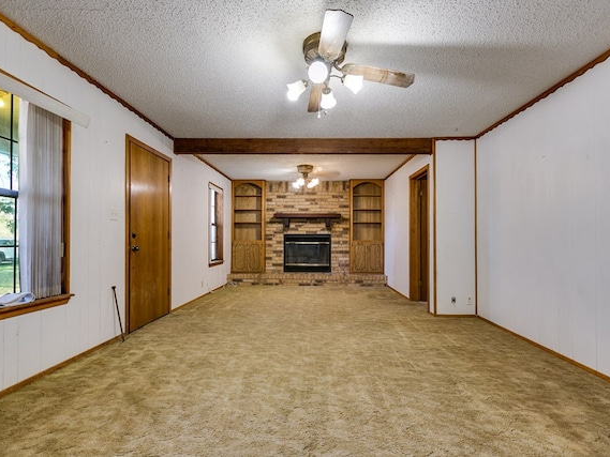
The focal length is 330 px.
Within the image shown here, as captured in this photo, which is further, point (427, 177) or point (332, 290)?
point (332, 290)

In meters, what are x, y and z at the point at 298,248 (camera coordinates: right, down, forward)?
(-0.16, 0.49, 7.87)

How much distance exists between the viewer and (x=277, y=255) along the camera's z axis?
7.87 metres

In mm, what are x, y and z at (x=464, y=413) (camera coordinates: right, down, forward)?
(936, 1087, 1920)

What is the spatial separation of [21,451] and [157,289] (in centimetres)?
264

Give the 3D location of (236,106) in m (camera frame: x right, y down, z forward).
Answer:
(-0.73, -1.30, 3.47)

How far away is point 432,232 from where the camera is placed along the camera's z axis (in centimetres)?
461

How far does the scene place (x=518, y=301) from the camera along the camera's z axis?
11.6ft

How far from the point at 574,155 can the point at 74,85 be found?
4228mm

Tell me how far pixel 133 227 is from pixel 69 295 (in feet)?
3.72

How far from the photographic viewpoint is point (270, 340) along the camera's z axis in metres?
3.29

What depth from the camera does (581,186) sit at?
265 centimetres

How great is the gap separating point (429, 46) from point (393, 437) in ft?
8.31

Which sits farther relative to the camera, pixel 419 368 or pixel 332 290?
pixel 332 290

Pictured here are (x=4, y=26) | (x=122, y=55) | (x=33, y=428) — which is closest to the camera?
(x=33, y=428)

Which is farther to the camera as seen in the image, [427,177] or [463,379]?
[427,177]

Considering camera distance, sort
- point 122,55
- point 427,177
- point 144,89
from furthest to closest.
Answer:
point 427,177 > point 144,89 > point 122,55

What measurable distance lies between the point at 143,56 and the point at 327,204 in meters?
5.68

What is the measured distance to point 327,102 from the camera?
8.29 feet

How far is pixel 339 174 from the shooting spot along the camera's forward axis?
7160 millimetres

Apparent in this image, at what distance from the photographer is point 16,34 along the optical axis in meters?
2.19

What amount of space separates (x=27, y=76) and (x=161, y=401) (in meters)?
2.40

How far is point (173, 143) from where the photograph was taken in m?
4.66
